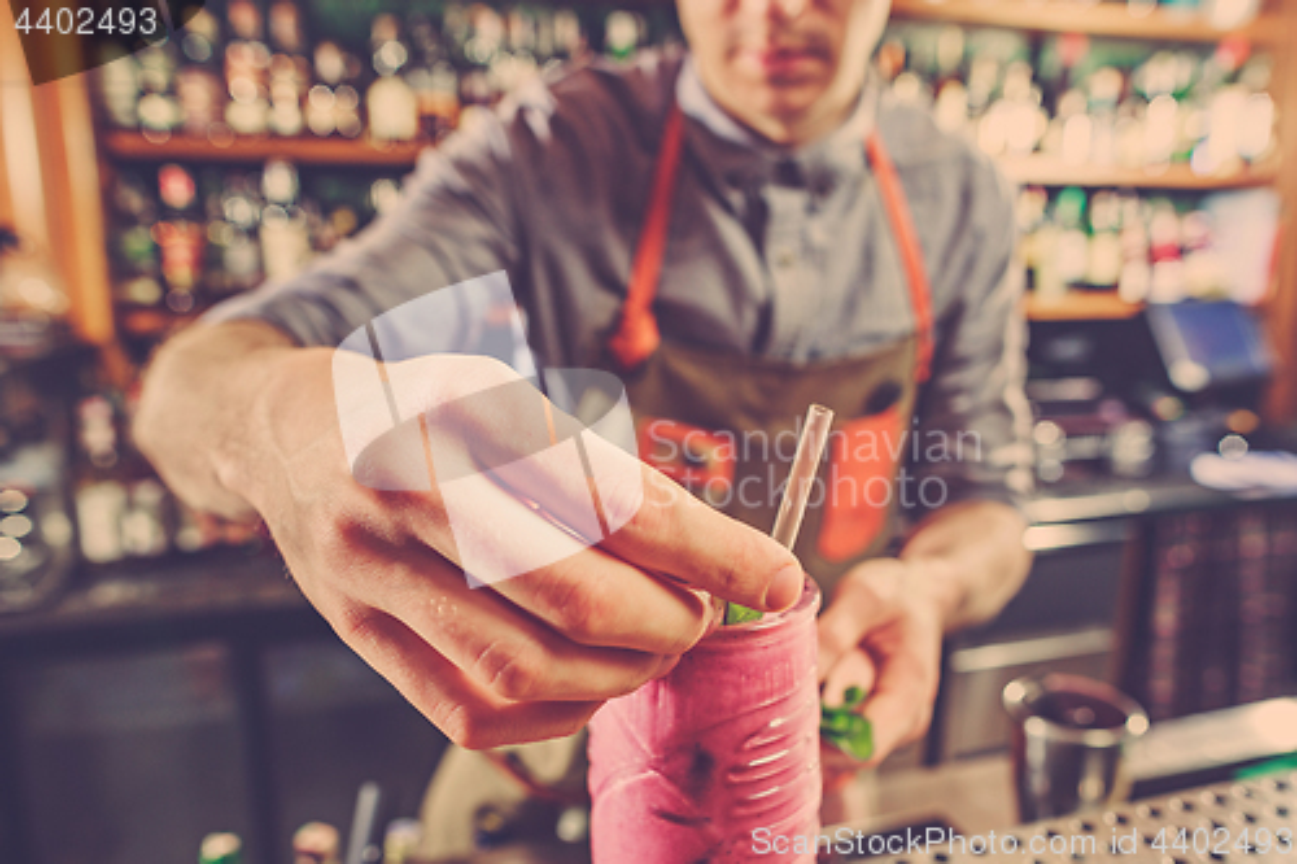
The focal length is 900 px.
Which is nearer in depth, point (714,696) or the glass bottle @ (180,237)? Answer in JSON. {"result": "point (714,696)"}
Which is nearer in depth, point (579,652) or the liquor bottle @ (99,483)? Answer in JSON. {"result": "point (579,652)"}
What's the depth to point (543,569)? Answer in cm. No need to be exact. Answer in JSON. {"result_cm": 37}
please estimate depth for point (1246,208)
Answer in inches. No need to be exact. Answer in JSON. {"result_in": 77}
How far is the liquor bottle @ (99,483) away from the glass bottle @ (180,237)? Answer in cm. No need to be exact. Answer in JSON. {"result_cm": 41}
